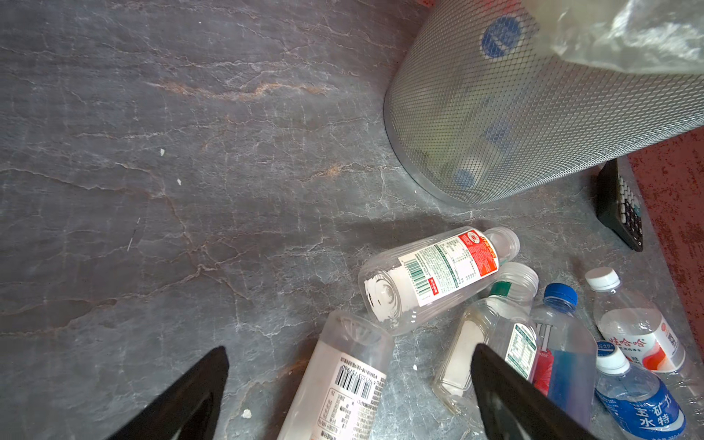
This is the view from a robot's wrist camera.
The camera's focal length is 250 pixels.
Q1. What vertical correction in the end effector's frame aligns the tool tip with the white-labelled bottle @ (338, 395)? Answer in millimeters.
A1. down: 81 mm

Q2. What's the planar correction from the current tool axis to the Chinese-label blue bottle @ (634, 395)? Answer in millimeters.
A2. right: 329 mm, down: 208 mm

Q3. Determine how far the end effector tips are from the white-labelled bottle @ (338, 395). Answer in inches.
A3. around 3.5 in

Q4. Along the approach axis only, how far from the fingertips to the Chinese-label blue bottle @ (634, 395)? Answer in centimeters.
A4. around 10.3 cm

